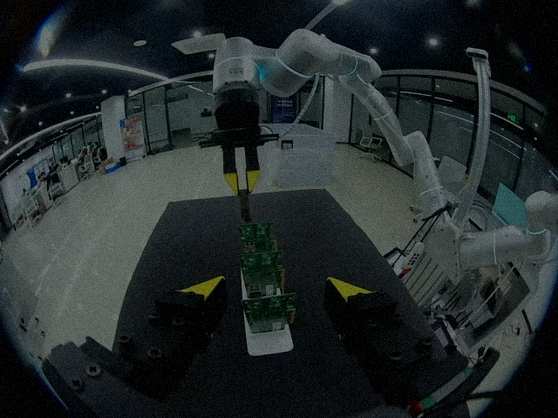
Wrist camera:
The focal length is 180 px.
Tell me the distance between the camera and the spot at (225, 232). 54 cm, roughly.
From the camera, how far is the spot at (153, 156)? I'd say 454 cm.
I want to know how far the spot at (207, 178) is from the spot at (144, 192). The distance is about 118 cm.
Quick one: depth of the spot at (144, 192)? It's about 249 cm away.
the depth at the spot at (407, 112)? I'd estimate 293 cm.
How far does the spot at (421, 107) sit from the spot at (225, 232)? The distance is about 435 cm.
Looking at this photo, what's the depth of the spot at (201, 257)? Somewhere near 44 cm.
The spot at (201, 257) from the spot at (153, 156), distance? Roughly 586 cm.
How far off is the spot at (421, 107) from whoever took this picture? Its depth is about 253 cm.
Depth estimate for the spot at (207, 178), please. Estimated at 287 cm.
